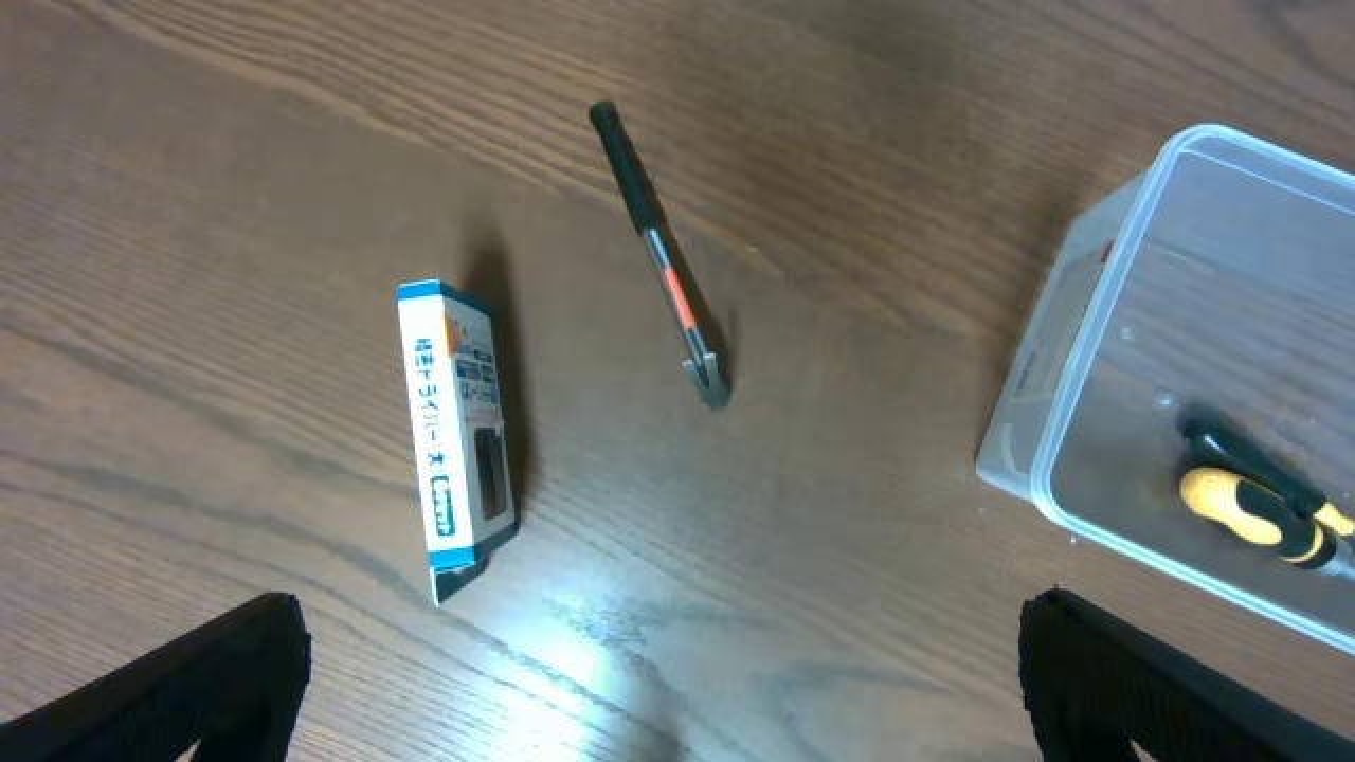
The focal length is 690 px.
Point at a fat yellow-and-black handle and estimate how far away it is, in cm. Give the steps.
Pixel: (1224, 498)
Edge pixels: (1258, 545), (1283, 501)
Apparent size = √((1283 - 1258)² + (545 - 501)²) = 51 px
Physical size ≈ 2.6 cm
Distance = focal length · physical size / apparent size = 690 · 2.6 / 51 = 35.2 cm
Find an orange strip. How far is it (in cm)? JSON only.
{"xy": [670, 276], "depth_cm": 37.9}
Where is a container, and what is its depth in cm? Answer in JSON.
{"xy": [1193, 316], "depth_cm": 38.3}
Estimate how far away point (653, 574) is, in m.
0.385
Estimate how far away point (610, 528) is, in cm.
38.7
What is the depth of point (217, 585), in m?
0.392
